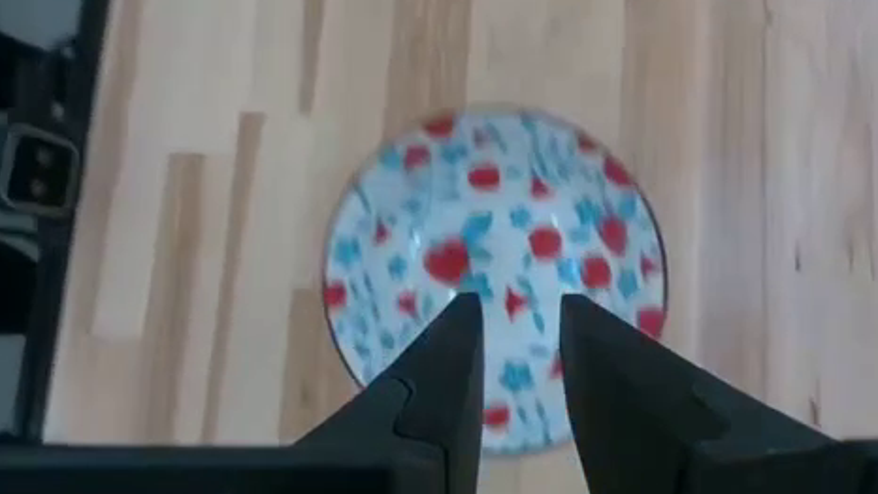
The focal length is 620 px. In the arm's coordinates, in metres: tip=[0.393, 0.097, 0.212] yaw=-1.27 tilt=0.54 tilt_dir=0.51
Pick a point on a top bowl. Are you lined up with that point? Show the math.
Top bowl: pixel (498, 274)
Going straight down, the gripper lands at: (529, 312)
Gap right in the picture ≈ -0.013 m
Gap up in the picture ≈ 0.016 m
Picture right, in the arm's axes = (cos(yaw), sin(yaw)) = (cos(-1.27), sin(-1.27)) = (0.296, -0.955)
Picture up, in the arm's axes = (-sin(yaw), cos(yaw)) = (0.955, 0.296)
Move = gap right × picture right + gap up × picture up = -0.013 × (0.296, -0.955) + 0.016 × (0.955, 0.296) = (0.011, 0.017) m
Goal = tip + move = (0.393, 0.097) + (0.011, 0.017) = (0.404, 0.114) m
Length of the move = √(0.011² + 0.017²) = 0.02025 m
Lined up (within 0.02 m)? 0.02025 ≥ 0.02, so no
